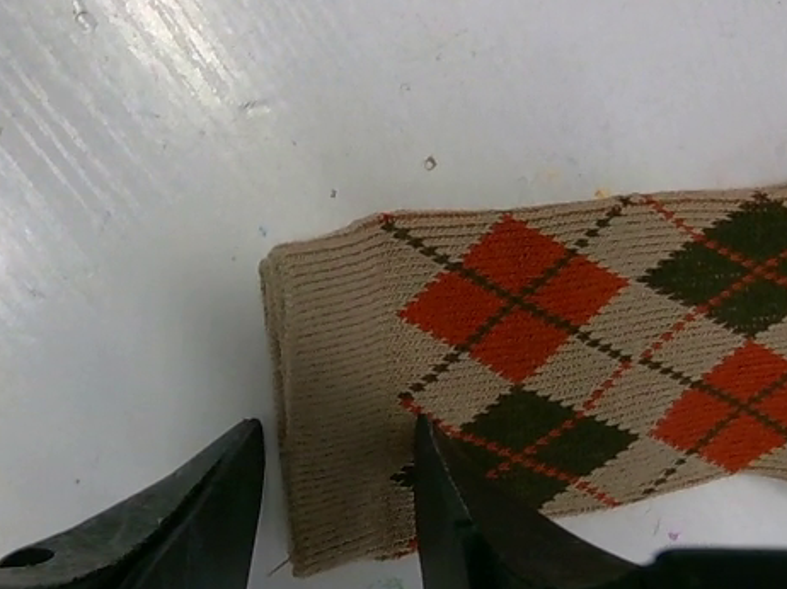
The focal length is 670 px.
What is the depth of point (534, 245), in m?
0.148
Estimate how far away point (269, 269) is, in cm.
13.7
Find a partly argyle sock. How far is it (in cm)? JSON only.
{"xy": [620, 349], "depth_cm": 15.9}
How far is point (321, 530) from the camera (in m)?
0.152
